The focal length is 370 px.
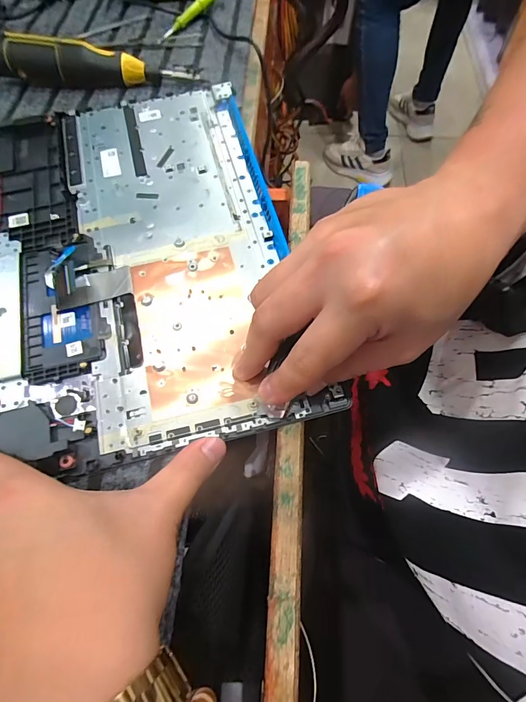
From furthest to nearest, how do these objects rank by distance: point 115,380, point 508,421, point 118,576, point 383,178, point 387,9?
point 383,178
point 387,9
point 115,380
point 508,421
point 118,576

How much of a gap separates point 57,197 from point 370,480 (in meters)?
0.371

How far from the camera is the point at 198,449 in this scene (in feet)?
0.742

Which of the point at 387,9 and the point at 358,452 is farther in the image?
the point at 387,9

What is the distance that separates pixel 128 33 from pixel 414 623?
730 mm

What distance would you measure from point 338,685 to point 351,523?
0.487 feet

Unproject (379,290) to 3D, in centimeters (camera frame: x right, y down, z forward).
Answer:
(5.3, -2.6, 17.1)

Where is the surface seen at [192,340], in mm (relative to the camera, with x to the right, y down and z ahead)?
(-50, -6, 271)

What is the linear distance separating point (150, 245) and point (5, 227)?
12.7 centimetres

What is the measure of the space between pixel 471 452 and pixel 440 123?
5.932 feet

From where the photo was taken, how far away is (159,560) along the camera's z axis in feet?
0.537

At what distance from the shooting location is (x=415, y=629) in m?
0.334

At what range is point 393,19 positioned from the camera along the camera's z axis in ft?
3.812

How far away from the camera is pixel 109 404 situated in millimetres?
249

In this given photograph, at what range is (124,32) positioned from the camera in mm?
492

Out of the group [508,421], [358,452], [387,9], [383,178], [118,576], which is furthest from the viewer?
[383,178]

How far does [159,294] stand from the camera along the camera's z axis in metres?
0.286

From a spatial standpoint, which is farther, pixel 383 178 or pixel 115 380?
pixel 383 178

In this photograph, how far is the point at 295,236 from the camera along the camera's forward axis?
32.9 cm

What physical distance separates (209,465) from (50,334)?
15.5 centimetres

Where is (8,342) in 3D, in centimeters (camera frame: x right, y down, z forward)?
(-18.1, -0.4, 27.0)

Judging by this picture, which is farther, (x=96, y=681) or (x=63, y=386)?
(x=63, y=386)

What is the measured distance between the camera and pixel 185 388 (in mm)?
253
